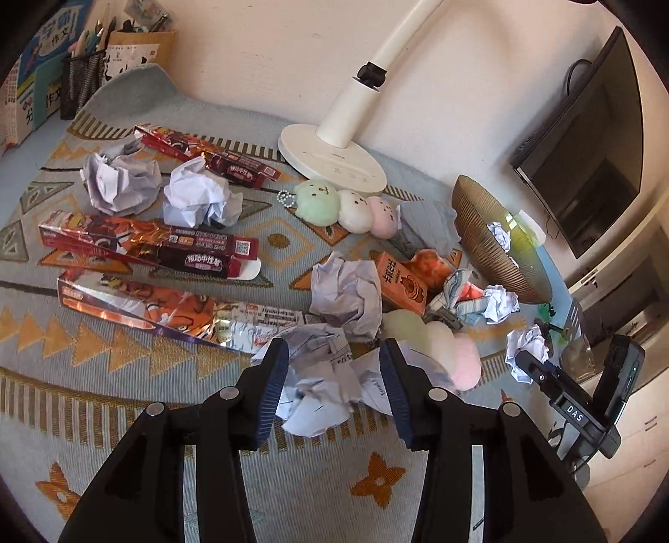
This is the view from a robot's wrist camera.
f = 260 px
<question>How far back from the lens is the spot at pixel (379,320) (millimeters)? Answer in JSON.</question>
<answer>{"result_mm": 165}</answer>
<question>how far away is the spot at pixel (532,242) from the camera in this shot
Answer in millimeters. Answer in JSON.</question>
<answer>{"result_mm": 541}</answer>
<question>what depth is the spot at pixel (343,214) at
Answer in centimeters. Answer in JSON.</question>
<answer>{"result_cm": 23.0}</answer>
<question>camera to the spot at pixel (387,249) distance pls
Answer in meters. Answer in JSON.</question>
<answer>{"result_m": 0.271}</answer>
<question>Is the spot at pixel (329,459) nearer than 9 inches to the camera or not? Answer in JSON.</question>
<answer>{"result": true}</answer>
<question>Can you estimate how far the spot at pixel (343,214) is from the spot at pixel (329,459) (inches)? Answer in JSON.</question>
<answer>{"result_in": 7.7}</answer>
